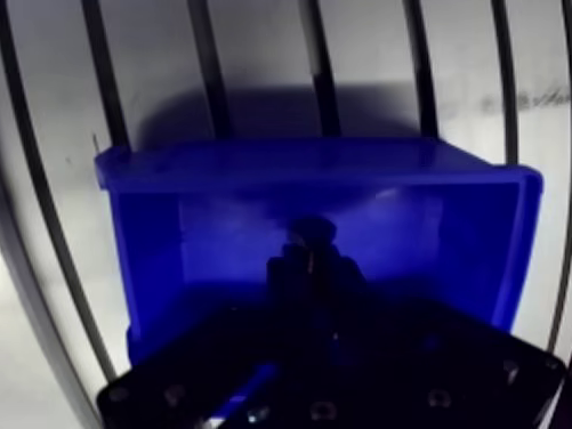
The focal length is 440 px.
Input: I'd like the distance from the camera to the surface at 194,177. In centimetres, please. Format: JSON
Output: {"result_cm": 13.7}
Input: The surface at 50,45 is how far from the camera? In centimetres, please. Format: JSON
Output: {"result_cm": 17.8}
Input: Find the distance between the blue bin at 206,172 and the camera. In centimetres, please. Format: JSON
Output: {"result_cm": 13.9}
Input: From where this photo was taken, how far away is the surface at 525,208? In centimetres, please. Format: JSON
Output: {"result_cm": 14.6}
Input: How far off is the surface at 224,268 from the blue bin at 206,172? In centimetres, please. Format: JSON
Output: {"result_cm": 9.3}
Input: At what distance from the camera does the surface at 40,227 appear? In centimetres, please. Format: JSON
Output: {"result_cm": 20.9}
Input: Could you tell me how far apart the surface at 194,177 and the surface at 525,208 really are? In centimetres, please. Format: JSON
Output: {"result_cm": 11.9}
